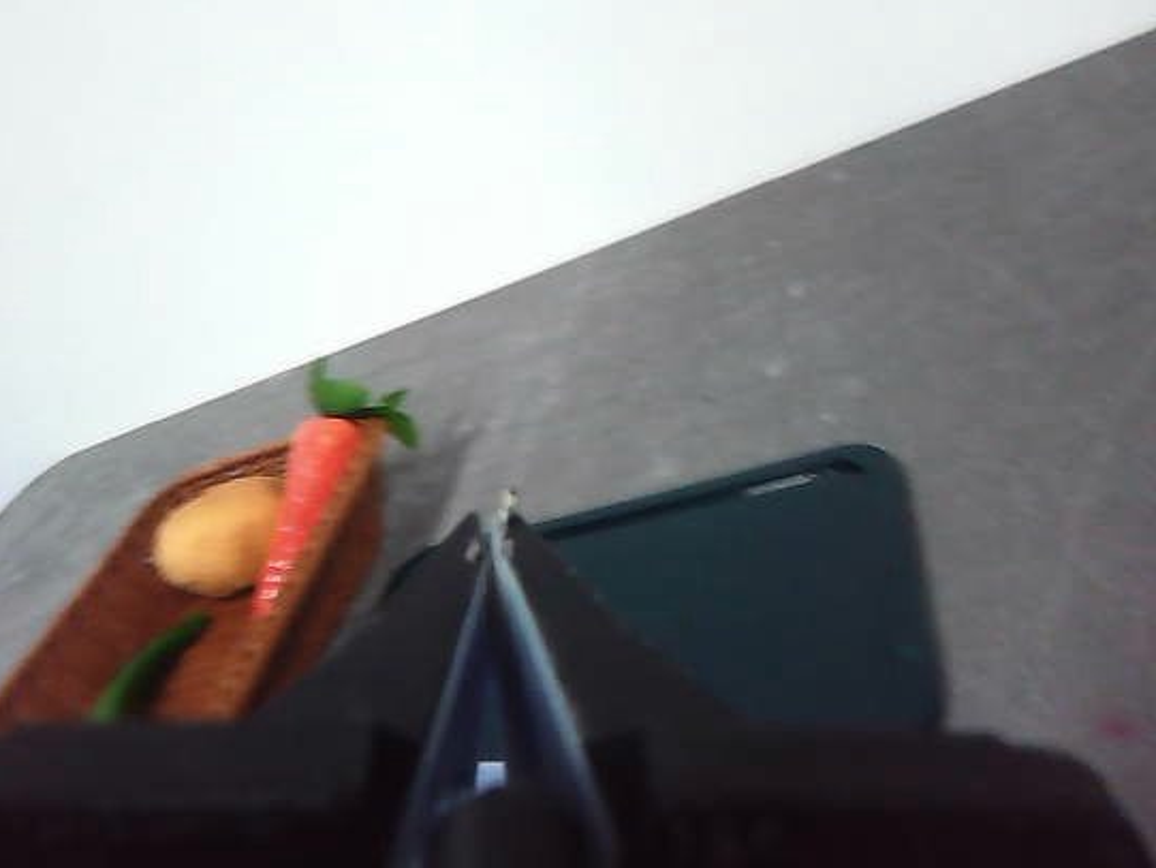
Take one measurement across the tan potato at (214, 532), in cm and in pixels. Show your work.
Real size: about 6.5 cm
Opposite edges: (199, 593), (227, 481)
Apparent size = sqrt((227 - 199)^2 + (593 - 481)^2) = 115 px
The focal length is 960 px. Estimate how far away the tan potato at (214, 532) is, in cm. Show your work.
Distance from the camera = focal length * real size / apparent size = 960 * 6.5 / 115 = 54.3 cm
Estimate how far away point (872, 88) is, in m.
0.691
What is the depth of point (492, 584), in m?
0.112
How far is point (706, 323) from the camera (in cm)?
60.4
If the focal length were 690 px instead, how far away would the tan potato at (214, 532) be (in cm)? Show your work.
Distance from the camera = focal length * real size / apparent size = 690 * 6.5 / 115 = 39.0 cm
